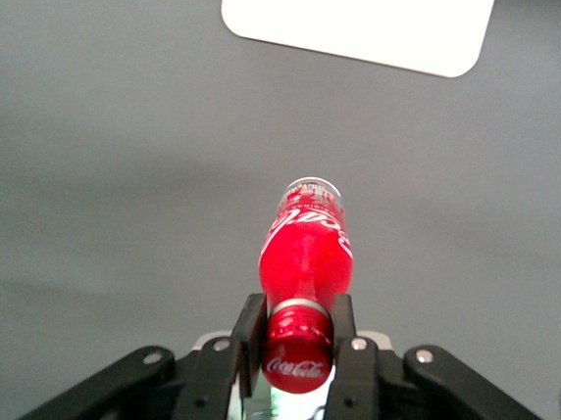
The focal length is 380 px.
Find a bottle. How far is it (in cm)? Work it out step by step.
Position in the image: (302, 255)
Endpoints: (261, 285), (349, 285)
Apparent span = 349 − 261 = 88 px
Real span ≈ 4.2 cm
Depth = focal length × real span / apparent span = 380 × 4.2 / 88 = 18.1 cm
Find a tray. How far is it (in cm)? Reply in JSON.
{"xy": [363, 4], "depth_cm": 53.1}
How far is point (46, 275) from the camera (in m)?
0.65
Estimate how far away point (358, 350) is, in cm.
10.4
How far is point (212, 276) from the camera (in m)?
0.67
